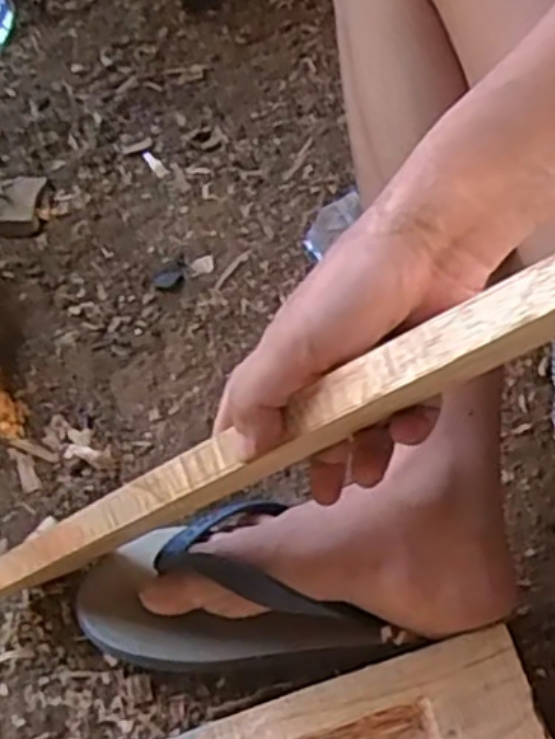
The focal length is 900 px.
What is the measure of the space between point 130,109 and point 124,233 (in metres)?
0.115

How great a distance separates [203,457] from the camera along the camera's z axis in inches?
15.62

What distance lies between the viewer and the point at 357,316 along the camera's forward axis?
0.345m

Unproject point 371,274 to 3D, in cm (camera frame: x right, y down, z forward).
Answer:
(3.6, -3.6, 34.2)

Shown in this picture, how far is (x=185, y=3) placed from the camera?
0.790 metres

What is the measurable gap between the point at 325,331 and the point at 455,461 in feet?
0.587

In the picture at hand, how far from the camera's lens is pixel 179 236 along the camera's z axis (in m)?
0.698

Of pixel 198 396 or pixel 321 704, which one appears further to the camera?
pixel 198 396

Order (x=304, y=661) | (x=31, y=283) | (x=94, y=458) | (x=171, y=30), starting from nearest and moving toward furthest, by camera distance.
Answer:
(x=304, y=661) < (x=94, y=458) < (x=31, y=283) < (x=171, y=30)

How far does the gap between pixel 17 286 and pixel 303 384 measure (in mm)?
417

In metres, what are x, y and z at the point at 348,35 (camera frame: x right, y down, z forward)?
(0.038, -0.177, 0.490)

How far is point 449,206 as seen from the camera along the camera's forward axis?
344 mm

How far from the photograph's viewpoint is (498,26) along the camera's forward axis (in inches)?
16.55

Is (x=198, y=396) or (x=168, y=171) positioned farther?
(x=168, y=171)

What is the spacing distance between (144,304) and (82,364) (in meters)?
0.065

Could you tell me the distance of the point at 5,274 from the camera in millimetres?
708

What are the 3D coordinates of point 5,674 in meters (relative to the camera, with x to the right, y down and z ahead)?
(-0.174, 0.196, 0.568)

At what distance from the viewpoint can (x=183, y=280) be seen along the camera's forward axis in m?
0.684

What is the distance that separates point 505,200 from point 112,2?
56.3 centimetres

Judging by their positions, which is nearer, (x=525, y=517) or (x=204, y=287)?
(x=525, y=517)

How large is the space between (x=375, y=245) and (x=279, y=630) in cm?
27.5

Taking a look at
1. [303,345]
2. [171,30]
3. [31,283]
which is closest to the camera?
[303,345]

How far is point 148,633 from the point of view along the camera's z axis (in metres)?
0.525
